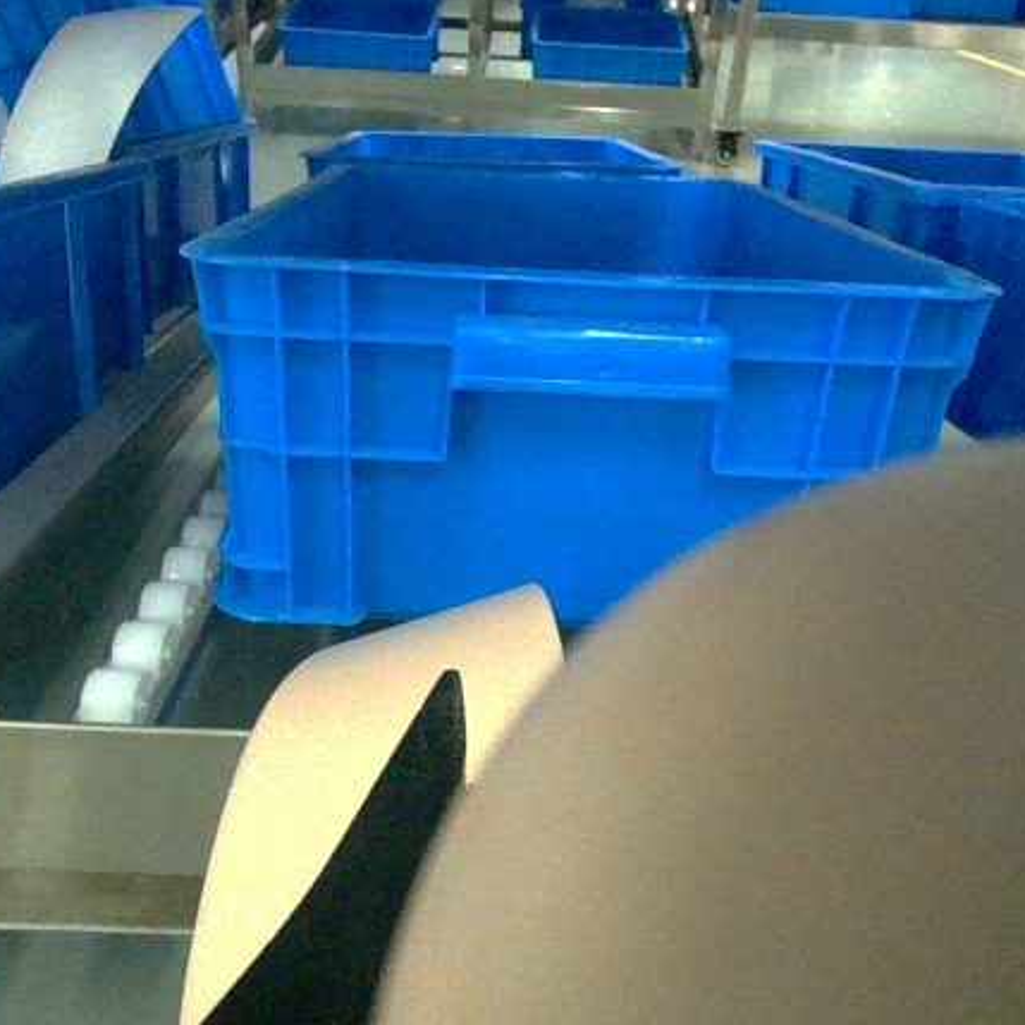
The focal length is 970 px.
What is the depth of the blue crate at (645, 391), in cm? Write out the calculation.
Physical span ≈ 28.6 cm
Edge pixels: (222, 396), (951, 389)
Span in pixels = √((951 − 222)² + (396 − 389)²) = 729 px
Distance from the camera = focal length × physical span / span in pixels = 970 × 28.6 / 729 = 38.1 cm
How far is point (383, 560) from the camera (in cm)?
40.8
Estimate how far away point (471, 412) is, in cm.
37.8
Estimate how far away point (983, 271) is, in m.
0.687
